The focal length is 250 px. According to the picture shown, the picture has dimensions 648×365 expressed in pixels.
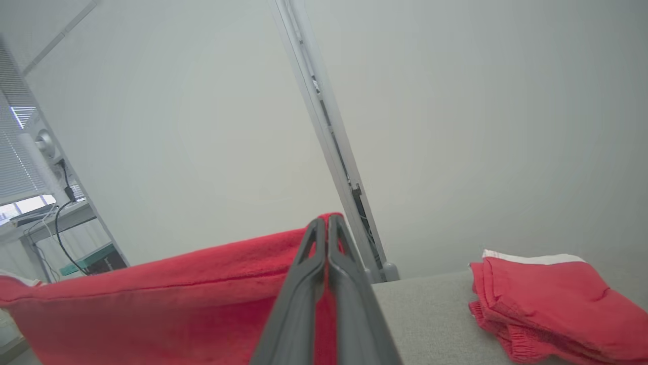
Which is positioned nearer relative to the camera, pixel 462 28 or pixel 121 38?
pixel 462 28

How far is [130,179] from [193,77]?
449 millimetres

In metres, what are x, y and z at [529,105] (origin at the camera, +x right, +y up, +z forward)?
(0.445, 0.212, 0.526)

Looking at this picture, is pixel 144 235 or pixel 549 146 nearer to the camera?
pixel 549 146

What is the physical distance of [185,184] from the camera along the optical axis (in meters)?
0.814

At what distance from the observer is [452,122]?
0.577 metres

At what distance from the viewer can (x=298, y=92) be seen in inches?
25.14

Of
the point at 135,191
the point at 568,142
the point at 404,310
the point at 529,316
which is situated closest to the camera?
the point at 529,316

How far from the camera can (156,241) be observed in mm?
920

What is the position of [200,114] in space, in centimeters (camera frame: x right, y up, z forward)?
(-35.9, 25.8, 72.6)

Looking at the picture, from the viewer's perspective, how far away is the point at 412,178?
2.080 ft

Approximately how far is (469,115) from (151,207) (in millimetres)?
1020

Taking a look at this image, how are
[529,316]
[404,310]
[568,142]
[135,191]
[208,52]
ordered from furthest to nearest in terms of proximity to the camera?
[135,191] > [208,52] > [568,142] > [404,310] > [529,316]

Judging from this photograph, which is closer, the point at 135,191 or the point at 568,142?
the point at 568,142

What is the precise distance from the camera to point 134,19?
0.689m

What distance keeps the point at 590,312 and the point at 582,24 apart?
0.576 metres

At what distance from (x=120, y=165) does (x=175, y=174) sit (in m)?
0.240

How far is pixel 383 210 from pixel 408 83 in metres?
0.318

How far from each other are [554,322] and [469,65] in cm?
53.1

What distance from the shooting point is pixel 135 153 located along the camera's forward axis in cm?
83.2

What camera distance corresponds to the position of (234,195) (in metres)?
0.780

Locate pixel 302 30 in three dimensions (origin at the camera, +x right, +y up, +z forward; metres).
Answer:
(-0.052, 0.419, 0.601)

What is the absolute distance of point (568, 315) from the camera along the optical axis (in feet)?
0.760
